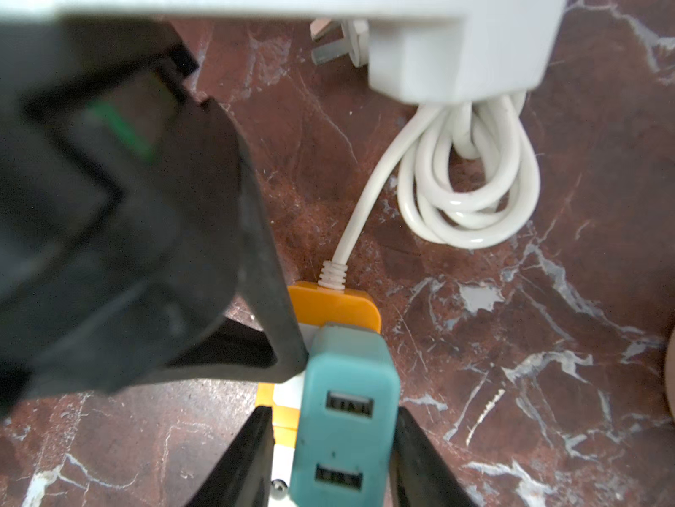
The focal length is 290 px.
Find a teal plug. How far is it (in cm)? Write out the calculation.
Location: (350, 400)
Edges: (300, 413), (395, 426)
Size in pixels = sqrt((395 - 300)^2 + (426 - 413)^2) = 96 px
True size: about 2.5 cm
Distance from the camera = focal length * true size / size in pixels = 290 * 2.5 / 96 = 7.6 cm
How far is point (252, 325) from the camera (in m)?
0.156
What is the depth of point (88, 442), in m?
0.161
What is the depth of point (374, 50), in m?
0.066
